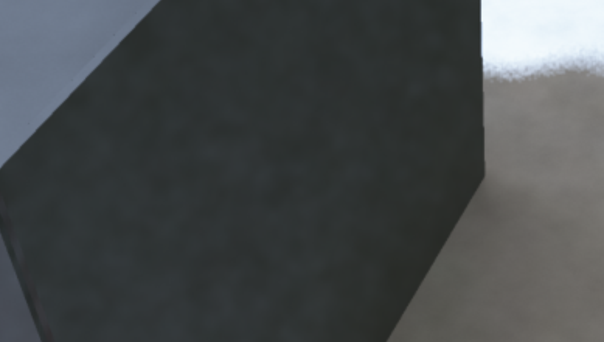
Is the surface at [289, 272] further back in the scene than the surface at [592, 45]?

no

Camera distance of the surface at [510, 48] in cm?

The depth is 93.5 centimetres.

Guess how far the surface at [489, 173] is from the lens. Give it in cm.

Around 83.8 centimetres.

What's the distance to the surface at [385, 247] from the camera position in cm?

70.3 centimetres.

Depth to the surface at [420, 126], please. Give it in cm.

70.8 centimetres, roughly.

